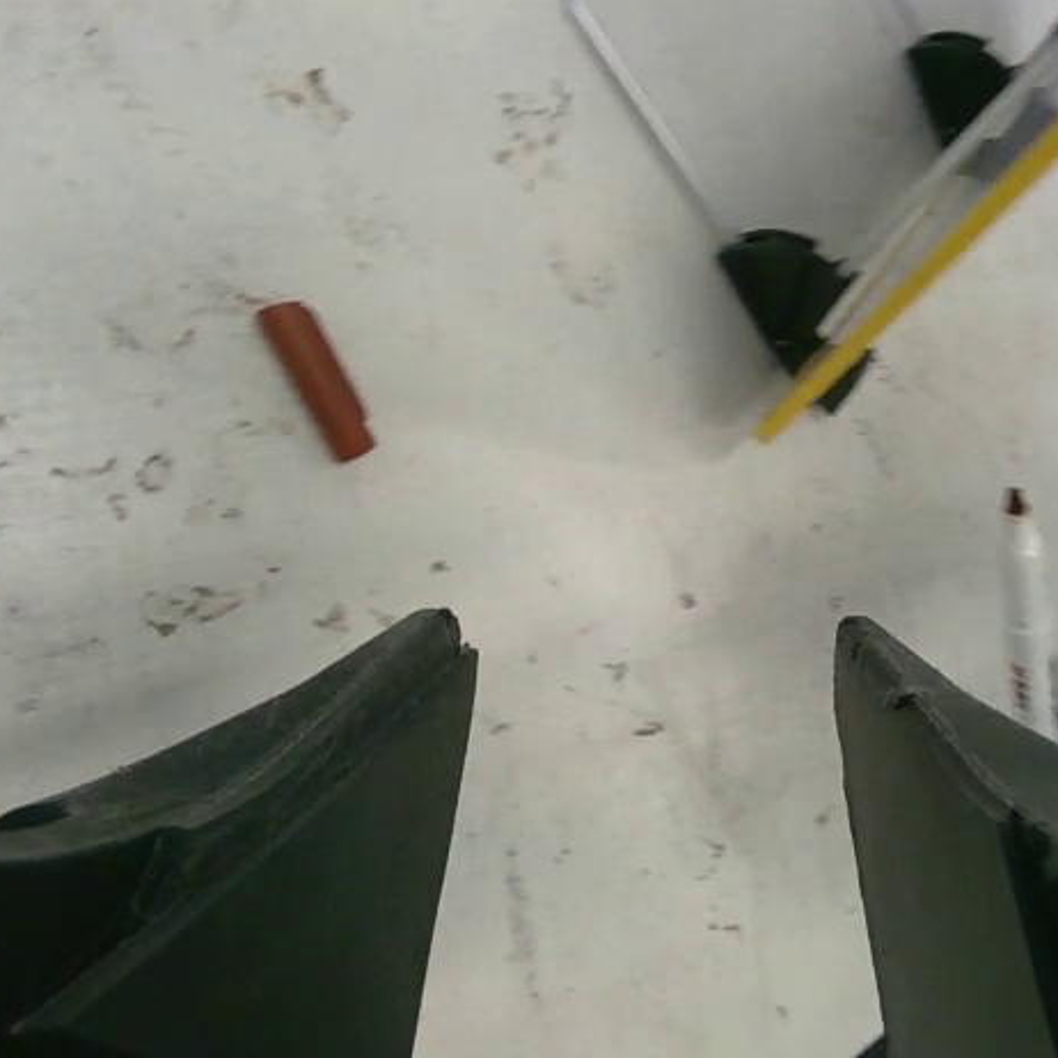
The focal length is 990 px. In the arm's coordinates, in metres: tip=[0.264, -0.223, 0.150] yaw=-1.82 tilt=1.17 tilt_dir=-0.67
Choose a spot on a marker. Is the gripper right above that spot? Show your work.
Marker: at (1024, 575)
Where the gripper would land: (287, 630)
Gap right in the picture ~ 0.088 m
Gap up in the picture ~ 0.012 m
Picture right, in the arm's axes = (cos(yaw), sin(yaw)) = (cos(-1.82), sin(-1.82)) = (-0.247, -0.969)
Picture up, in the arm's axes = (-sin(yaw), cos(yaw)) = (0.969, -0.247)
Move = gap right * picture right + gap up * picture up = 0.088 * (-0.247, -0.969) + 0.012 * (0.969, -0.247) = (-0.010, -0.088) m
Target = tip + move = (0.264, -0.223) + (-0.010, -0.088) = (0.254, -0.311) m
Distance to move = sqrt((-0.010)**2 + (-0.088)**2) = 0.089 m
Lined up (within 0.02 m)? 0.089 >= 0.02, so no
